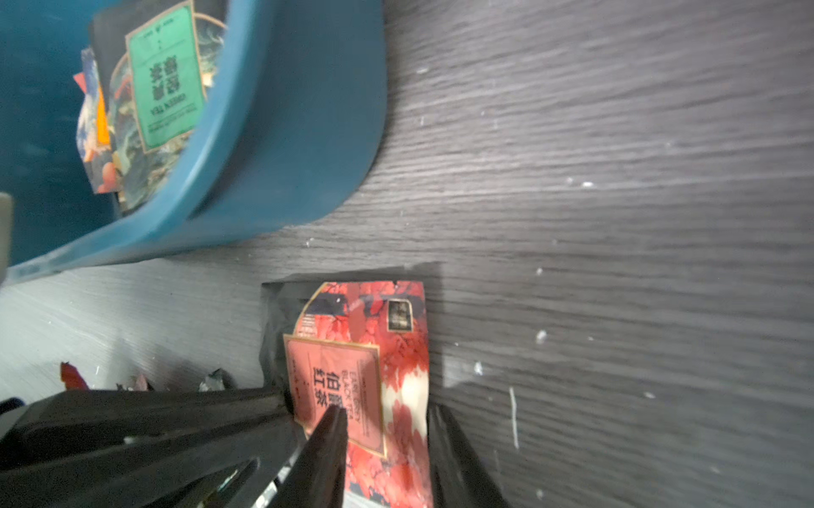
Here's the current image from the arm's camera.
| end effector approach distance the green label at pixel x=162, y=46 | 0.07 m |
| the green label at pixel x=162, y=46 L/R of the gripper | left |
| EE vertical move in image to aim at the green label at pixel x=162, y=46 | up |
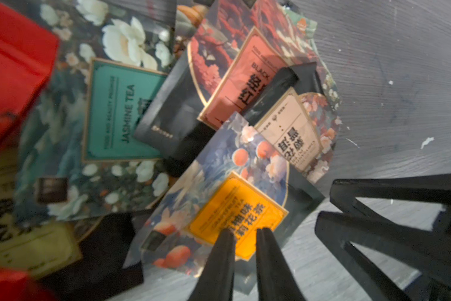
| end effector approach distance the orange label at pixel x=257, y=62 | 0.04 m |
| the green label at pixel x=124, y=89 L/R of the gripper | left |
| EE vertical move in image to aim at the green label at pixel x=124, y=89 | up |
